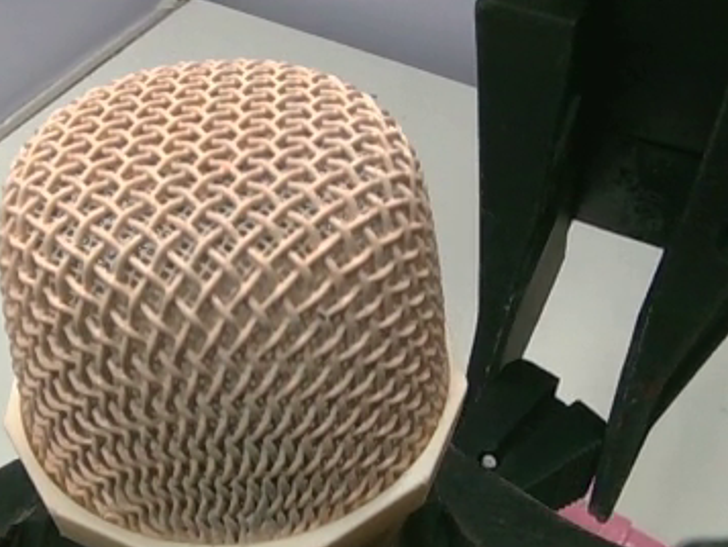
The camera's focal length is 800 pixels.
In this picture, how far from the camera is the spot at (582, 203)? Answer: 0.225 metres
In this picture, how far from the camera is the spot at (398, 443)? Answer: 0.085 metres
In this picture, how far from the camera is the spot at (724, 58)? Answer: 0.167 metres
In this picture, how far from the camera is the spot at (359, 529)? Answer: 0.084 metres
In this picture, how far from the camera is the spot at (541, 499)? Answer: 0.190 metres
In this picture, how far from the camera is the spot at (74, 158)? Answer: 0.075 metres
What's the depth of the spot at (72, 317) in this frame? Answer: 0.072 metres
